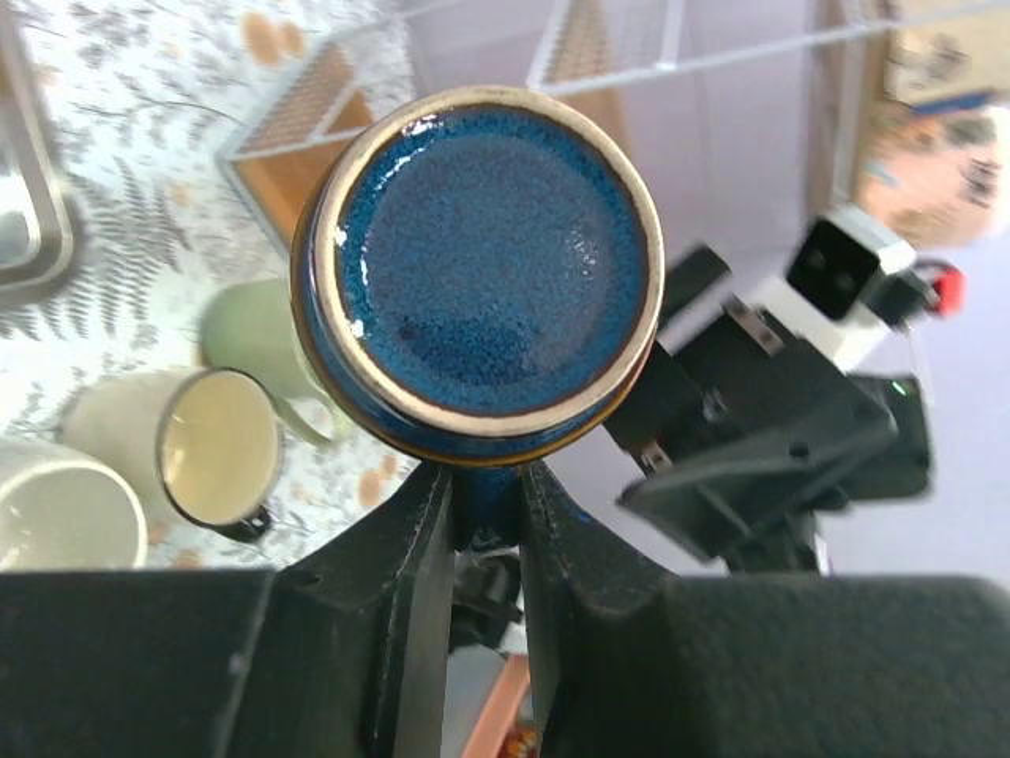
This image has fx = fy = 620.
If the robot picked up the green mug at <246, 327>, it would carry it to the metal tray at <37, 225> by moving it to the left in the frame.
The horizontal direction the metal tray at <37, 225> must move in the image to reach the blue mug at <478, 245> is right.
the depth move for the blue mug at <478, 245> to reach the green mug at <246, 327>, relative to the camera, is farther
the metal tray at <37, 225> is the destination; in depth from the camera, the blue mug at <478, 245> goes farther
